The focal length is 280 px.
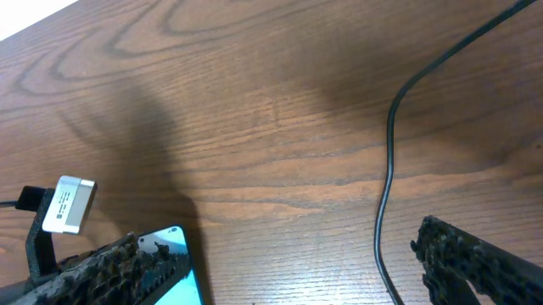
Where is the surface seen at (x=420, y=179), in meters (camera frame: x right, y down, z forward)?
(0.122, 0.023, 0.220)

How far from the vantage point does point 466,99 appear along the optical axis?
0.714 feet

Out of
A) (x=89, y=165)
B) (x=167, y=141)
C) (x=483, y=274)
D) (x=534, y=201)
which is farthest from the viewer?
(x=89, y=165)

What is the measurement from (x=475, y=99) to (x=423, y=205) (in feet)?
0.306

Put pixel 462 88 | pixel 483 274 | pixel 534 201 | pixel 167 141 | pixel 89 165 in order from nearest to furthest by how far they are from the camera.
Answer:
pixel 483 274
pixel 534 201
pixel 462 88
pixel 167 141
pixel 89 165

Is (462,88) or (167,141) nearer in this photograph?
(462,88)

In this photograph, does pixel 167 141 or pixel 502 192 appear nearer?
pixel 502 192

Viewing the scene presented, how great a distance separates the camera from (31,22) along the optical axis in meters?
0.441

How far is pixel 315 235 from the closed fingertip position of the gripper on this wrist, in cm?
15.8

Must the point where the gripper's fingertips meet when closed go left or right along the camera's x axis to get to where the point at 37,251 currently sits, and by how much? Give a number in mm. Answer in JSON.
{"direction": "left", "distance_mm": 168}

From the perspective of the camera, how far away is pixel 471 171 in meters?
0.209

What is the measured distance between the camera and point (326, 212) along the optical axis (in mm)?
241

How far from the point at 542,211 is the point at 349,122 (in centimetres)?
14.8

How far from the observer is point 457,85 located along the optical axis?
0.221 meters

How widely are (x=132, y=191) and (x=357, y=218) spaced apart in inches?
9.83

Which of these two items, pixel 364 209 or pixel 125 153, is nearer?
pixel 364 209

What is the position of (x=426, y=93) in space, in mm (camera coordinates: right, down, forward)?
(131, -48, 228)

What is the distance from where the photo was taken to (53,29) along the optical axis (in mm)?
422

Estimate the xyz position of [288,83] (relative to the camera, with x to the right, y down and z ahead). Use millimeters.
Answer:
(20, -67, 272)

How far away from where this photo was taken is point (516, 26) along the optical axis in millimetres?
214

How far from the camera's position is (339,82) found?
0.836 ft

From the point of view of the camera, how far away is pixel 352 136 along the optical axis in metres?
0.244

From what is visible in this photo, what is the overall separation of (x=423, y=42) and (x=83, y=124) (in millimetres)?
408

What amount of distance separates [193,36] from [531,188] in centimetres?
34.7

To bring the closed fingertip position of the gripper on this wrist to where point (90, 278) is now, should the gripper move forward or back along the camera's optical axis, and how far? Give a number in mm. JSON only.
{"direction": "back", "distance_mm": 23}

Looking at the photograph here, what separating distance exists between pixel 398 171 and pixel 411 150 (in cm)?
2.0

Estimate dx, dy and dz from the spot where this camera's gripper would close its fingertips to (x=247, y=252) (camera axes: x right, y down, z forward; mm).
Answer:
(-20, 61, 166)
